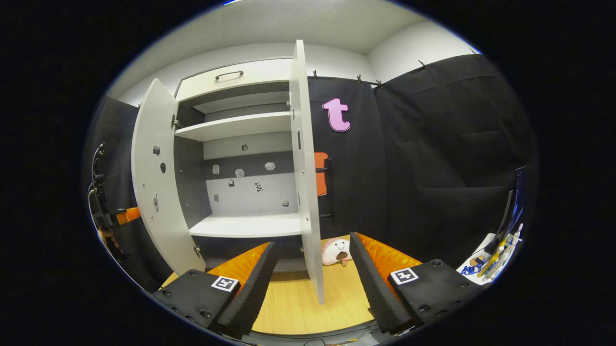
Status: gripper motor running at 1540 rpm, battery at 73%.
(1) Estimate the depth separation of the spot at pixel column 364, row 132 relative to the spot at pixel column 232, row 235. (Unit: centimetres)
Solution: About 58.9 centimeters.
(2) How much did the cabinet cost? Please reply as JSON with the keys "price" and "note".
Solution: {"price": null, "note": "The photo doesn't show what the cabinet cost, so I can't tell."}
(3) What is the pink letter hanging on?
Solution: The black cloth
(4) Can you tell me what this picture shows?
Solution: A wide-angle view from a gripper facing an open white cabinet with shelves, with black cloth hung on the walls around it and a wood-coloured floor below.
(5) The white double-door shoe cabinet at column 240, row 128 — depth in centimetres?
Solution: About 56.8 centimeters.
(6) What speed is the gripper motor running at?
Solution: The gripper motor is running at 1540 rpm.
